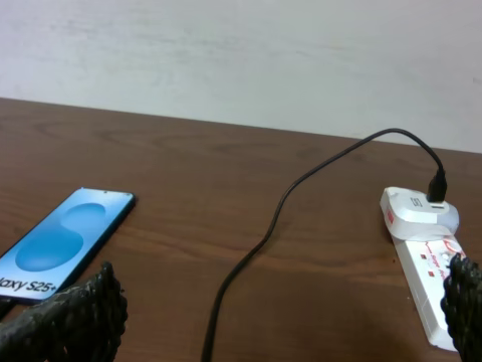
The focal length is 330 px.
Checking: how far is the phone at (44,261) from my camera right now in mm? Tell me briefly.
Around 289 mm.
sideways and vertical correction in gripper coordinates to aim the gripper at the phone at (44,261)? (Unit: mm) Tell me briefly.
Shift 209 mm left and 116 mm down.
